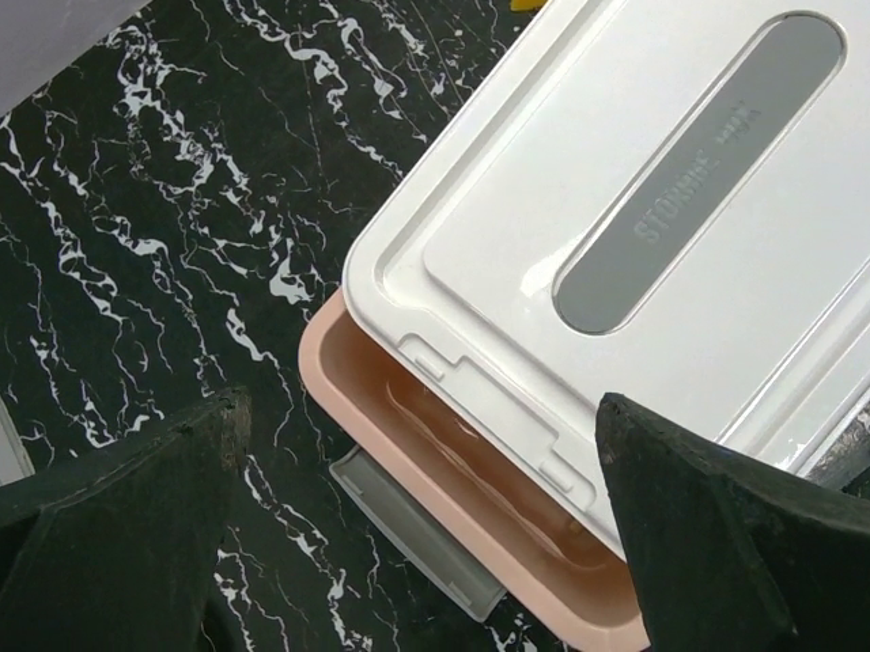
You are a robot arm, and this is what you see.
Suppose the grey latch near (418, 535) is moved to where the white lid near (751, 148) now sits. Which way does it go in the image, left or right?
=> right
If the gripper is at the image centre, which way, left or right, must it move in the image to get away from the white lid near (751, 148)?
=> left
